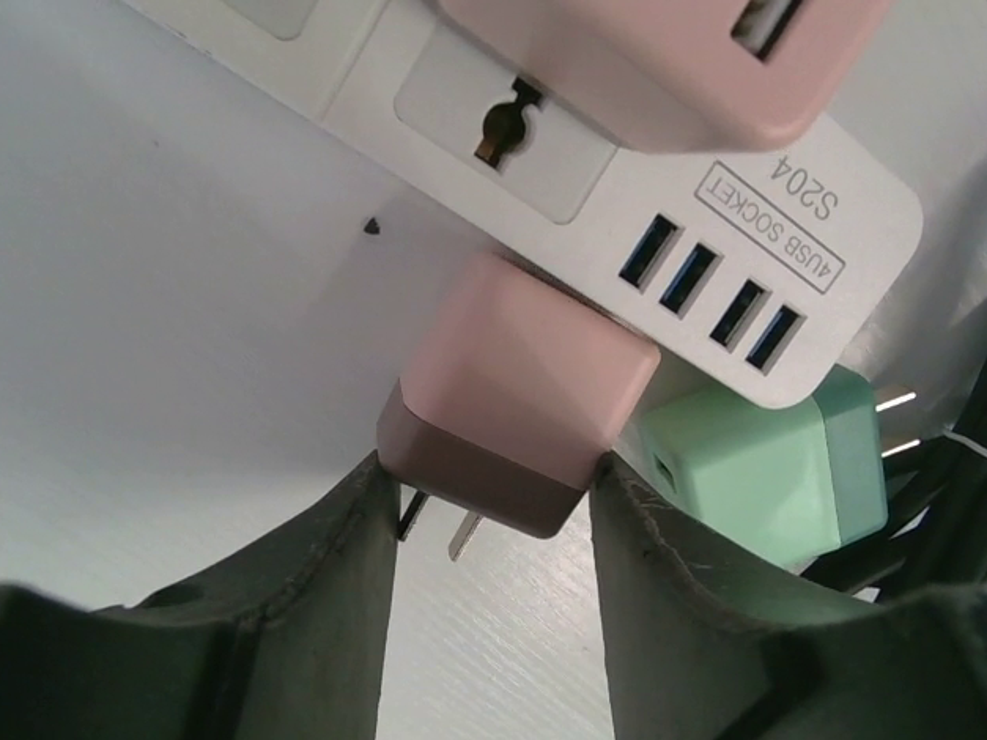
i wonder if the plug at (524, 394) is wider than 1.1 in
Yes or no?
yes

Between the adapter at (761, 473) and the USB strip at (635, 166), which is nearer the lens?
the USB strip

